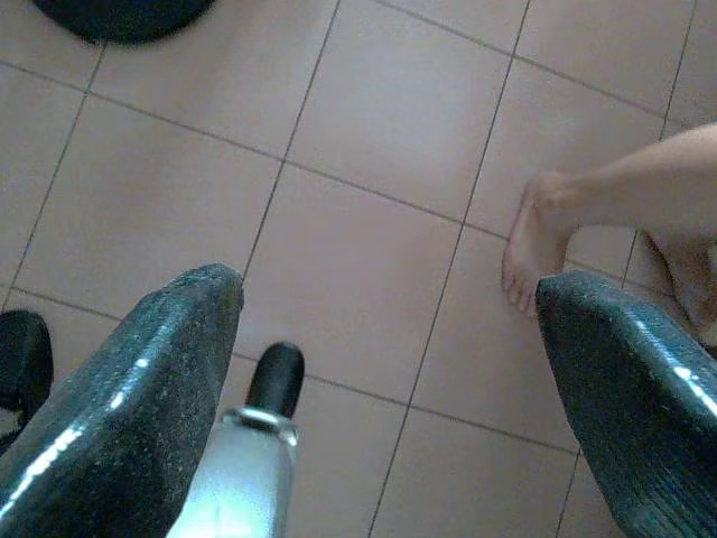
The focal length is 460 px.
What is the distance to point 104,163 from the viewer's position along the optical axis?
0.66m

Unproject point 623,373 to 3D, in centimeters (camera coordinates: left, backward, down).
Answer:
(-4.0, -6.8, 1.7)

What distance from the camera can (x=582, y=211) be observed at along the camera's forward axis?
0.64 metres

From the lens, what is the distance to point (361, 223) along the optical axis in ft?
2.30

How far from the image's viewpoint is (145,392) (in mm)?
60

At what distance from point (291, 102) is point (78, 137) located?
312 millimetres

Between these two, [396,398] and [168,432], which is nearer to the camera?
[168,432]

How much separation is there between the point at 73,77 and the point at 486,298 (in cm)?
70.2

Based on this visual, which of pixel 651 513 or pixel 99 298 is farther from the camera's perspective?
pixel 99 298

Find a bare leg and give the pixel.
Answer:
(627, 191)

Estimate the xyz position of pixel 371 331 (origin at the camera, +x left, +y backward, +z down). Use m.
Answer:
(-0.021, -0.695, 0.105)

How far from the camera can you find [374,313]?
2.286 ft

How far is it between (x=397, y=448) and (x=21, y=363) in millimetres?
535

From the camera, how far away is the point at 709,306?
77.3 centimetres

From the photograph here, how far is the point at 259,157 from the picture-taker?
0.69 m

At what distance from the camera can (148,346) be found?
0.06m

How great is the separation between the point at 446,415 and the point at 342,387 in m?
0.17

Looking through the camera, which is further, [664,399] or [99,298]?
[99,298]
